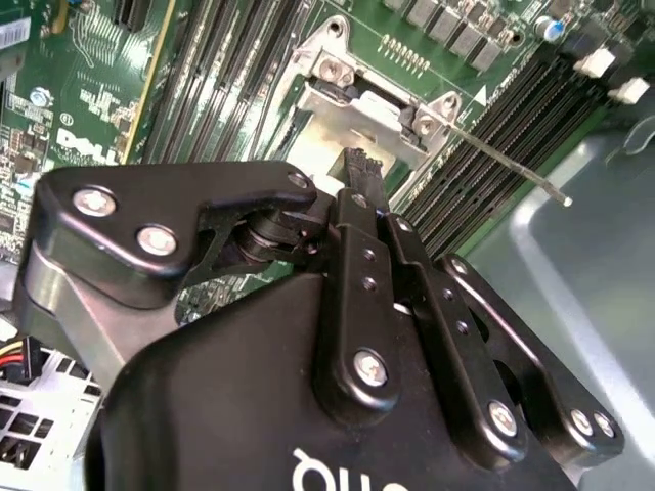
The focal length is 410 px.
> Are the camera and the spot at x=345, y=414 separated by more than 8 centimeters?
No.
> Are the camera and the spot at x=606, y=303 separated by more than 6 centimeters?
Yes.
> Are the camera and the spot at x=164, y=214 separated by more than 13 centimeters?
No.
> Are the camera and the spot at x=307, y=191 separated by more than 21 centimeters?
No.
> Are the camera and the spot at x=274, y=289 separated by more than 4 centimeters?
Yes.
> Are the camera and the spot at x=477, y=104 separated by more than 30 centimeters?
No.
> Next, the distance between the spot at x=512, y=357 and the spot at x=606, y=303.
About 7.1 centimeters.
